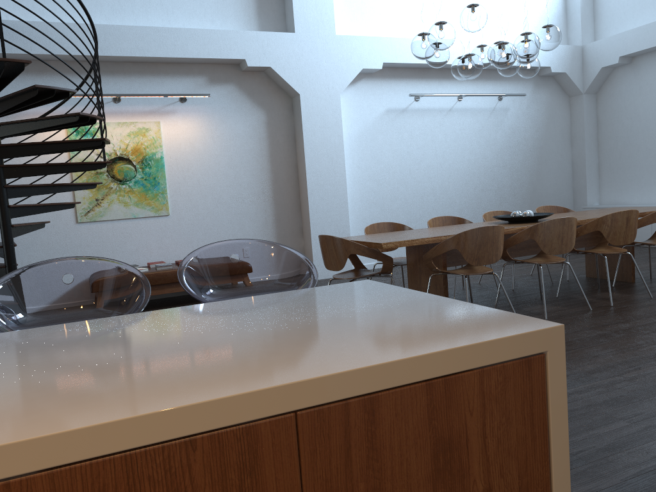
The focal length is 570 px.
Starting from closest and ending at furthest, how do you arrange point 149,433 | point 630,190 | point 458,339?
1. point 149,433
2. point 458,339
3. point 630,190

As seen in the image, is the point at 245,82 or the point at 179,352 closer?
the point at 179,352

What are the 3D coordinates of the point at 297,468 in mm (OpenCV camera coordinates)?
(-53, 385, 982)

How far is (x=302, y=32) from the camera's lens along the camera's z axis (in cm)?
763

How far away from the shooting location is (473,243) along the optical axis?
4.46 m

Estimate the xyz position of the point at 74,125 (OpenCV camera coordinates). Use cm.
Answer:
(-235, -112, 527)

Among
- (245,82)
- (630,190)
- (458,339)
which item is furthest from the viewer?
(630,190)

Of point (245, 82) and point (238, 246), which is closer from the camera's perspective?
point (238, 246)

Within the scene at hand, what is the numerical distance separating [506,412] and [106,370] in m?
0.81

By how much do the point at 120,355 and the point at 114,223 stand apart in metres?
6.29

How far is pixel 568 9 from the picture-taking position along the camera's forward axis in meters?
9.82

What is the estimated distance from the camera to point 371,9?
8358mm

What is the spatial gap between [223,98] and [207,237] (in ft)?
6.10

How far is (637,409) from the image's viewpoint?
2817 millimetres

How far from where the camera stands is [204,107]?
7460mm

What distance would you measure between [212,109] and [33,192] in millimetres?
2717

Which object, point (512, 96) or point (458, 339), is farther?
point (512, 96)

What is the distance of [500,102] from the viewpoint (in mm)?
9389

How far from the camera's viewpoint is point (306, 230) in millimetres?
7980

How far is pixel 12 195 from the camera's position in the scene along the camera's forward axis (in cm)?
536

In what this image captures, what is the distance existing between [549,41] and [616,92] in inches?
199

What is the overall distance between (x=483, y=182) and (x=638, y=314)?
16.2ft

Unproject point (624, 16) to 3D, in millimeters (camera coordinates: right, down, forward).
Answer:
(4800, -3713, 9184)
